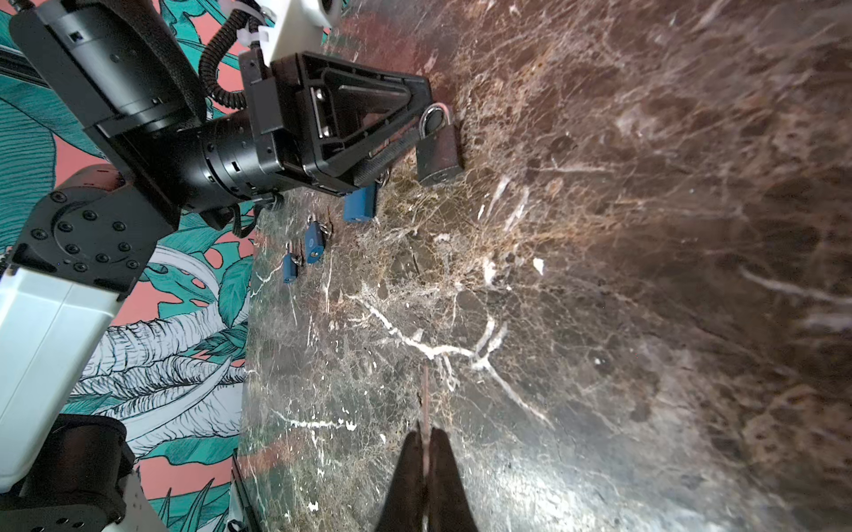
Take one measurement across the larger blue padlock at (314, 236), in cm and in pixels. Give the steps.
True size ≈ 4.9 cm
Edge pixels: (314, 221), (314, 262)
Apparent size = 262 - 221 = 41 px
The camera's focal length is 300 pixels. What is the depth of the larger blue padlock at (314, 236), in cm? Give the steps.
Distance = focal length · true size / apparent size = 300 · 4.9 / 41 = 35.9 cm
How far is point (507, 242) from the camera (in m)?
0.16
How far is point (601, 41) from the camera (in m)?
0.13
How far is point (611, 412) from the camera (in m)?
0.12
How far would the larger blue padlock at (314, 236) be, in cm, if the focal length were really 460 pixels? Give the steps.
Distance = focal length · true size / apparent size = 460 · 4.9 / 41 = 55.0 cm
